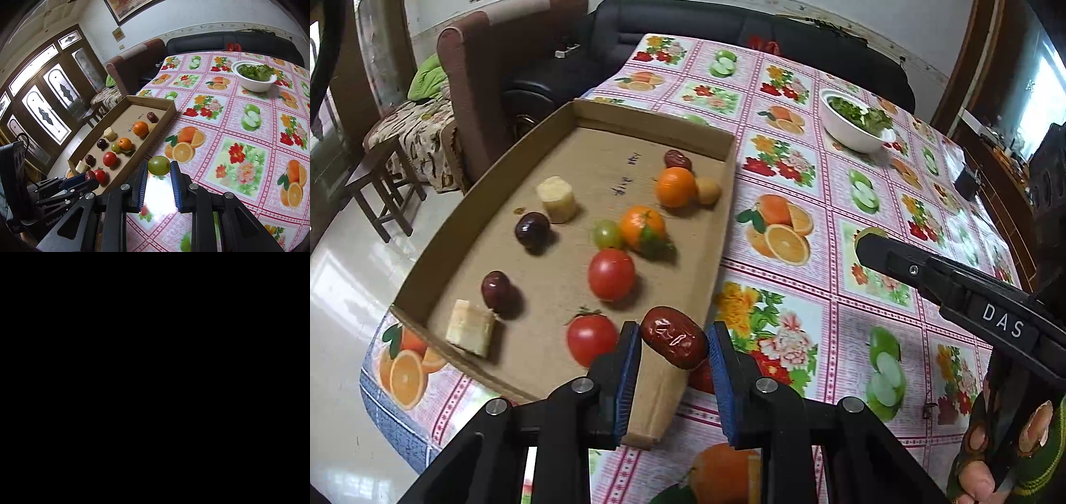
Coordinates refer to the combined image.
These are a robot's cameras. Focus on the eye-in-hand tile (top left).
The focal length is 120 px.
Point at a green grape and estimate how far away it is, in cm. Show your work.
Location: (159, 166)
Endpoints: (159, 155), (159, 176)
Size in the image = 176 − 155 = 21 px
Real size ≈ 2.3 cm
Depth = focal length × real size ÷ size in the image = 120 × 2.3 ÷ 21 = 13.1 cm
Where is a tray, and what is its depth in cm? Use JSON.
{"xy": [170, 108], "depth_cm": 28.2}
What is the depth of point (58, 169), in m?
1.92
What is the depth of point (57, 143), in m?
2.24
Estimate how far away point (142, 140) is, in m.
0.28
